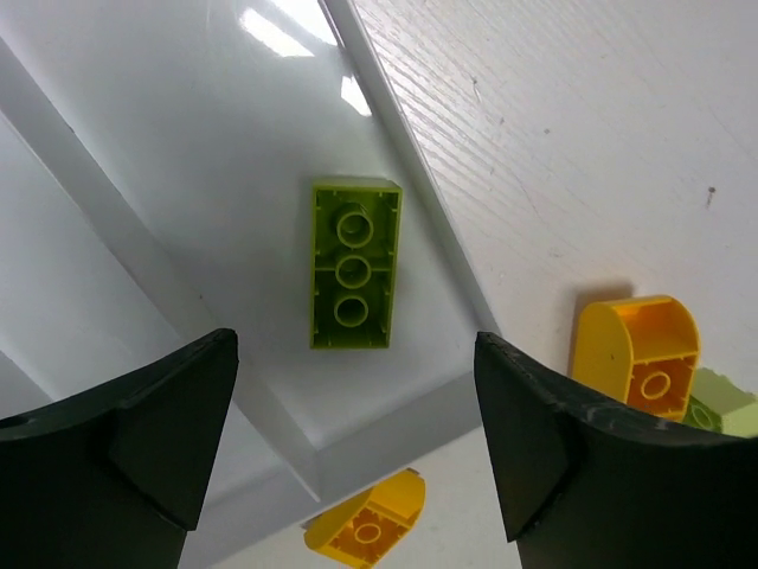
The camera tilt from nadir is 24 deg.
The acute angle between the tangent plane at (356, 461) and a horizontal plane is 89 deg.
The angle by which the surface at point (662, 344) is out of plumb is 30 deg.
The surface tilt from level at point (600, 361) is 90 deg.
